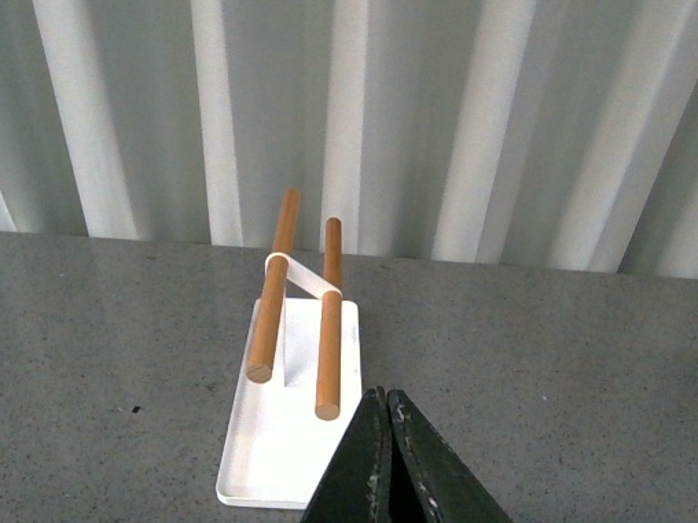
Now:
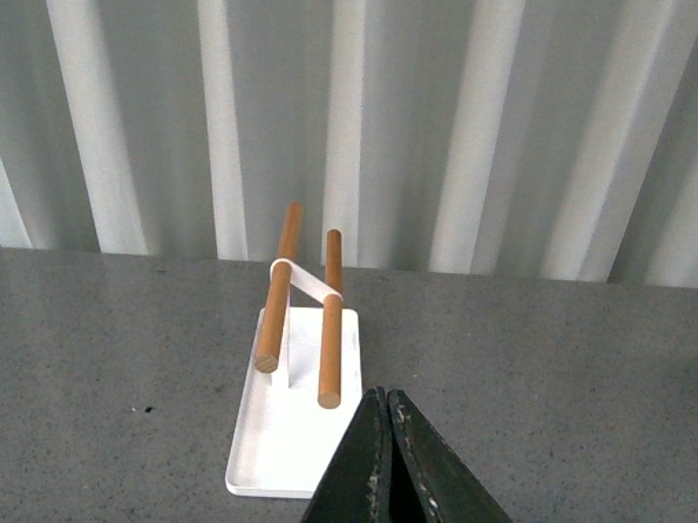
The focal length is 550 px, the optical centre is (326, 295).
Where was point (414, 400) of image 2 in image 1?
[415, 400]
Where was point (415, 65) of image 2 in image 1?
[422, 41]
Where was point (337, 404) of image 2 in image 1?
[335, 415]
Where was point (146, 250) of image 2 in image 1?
[136, 234]
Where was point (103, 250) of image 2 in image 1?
[91, 234]
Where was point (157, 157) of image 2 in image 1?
[147, 136]
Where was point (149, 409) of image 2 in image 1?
[136, 409]
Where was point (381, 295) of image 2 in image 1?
[382, 285]
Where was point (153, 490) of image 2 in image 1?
[139, 499]
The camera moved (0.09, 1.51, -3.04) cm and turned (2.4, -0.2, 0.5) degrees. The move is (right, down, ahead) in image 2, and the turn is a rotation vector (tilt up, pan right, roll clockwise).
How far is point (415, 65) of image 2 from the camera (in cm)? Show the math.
Match in image 1: (422, 41)
Lens distortion: small
Without the rotation = (422, 41) rotated by (-2.4, 0.2, -0.5) degrees = (420, 67)
Shift in x = 420 - 415 = 5 px, too small to triangulate
Depth by eye ≈ 60.3 cm
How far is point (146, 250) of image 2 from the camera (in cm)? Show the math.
Match in image 1: (136, 234)
Lens distortion: small
Without the rotation = (136, 234) rotated by (-2.4, 0.2, -0.5) degrees = (138, 259)
Shift in y = 259 - 250 = 9 px, too small to triangulate
Depth by eye ≈ 72.9 cm
